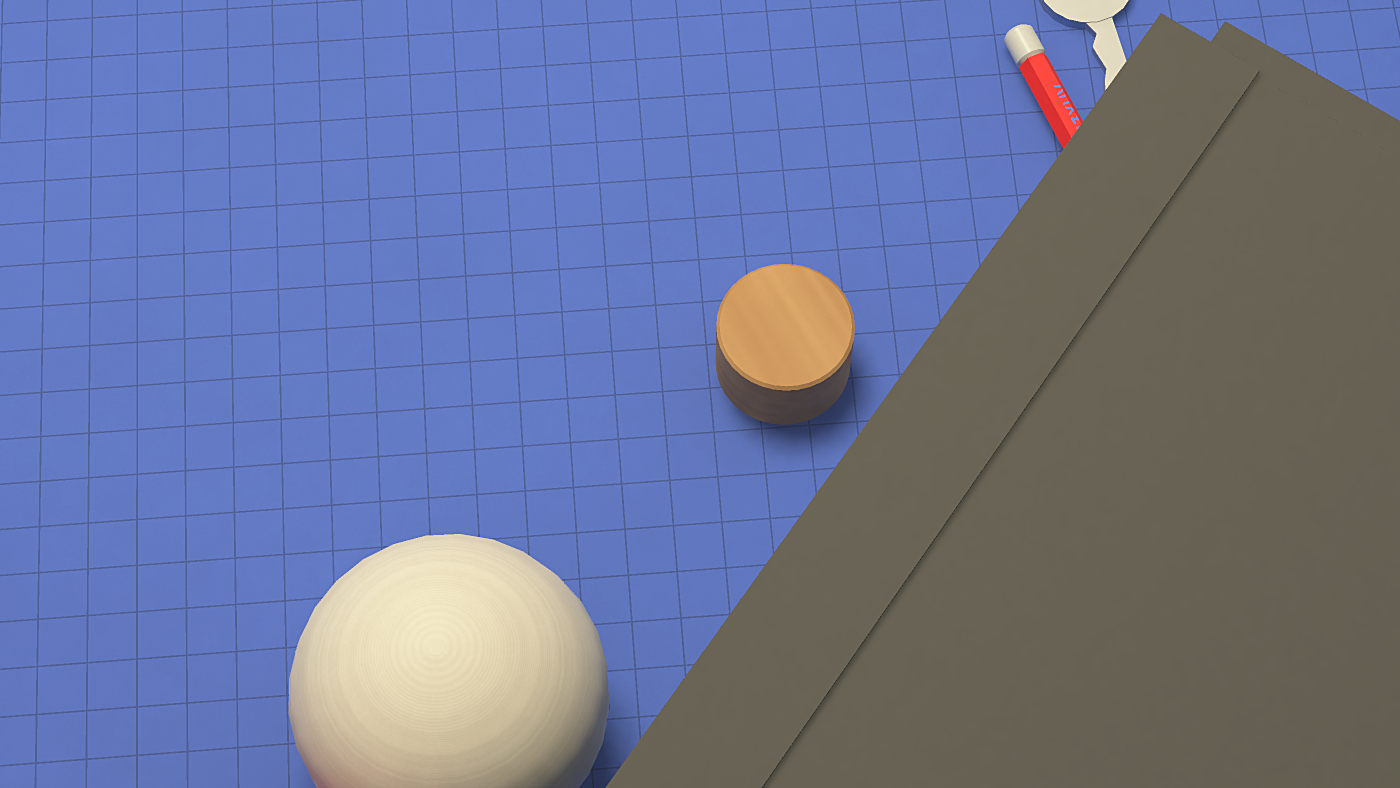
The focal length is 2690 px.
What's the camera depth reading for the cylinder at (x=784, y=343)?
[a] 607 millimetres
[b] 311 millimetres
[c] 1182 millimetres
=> a
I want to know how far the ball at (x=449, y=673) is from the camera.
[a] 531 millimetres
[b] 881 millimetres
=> a
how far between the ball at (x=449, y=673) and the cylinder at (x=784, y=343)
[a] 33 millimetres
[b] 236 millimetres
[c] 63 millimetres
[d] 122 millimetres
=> d
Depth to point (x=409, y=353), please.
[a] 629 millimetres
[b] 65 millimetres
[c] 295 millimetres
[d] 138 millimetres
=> a
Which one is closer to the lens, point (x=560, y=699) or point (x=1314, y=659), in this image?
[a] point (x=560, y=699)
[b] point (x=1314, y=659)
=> b
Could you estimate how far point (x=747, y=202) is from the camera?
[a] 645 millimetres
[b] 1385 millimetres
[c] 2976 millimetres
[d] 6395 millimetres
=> a
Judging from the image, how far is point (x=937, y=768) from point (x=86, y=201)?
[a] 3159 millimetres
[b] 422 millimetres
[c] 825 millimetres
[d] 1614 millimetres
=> b
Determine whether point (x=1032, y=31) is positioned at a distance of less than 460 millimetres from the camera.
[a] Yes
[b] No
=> b
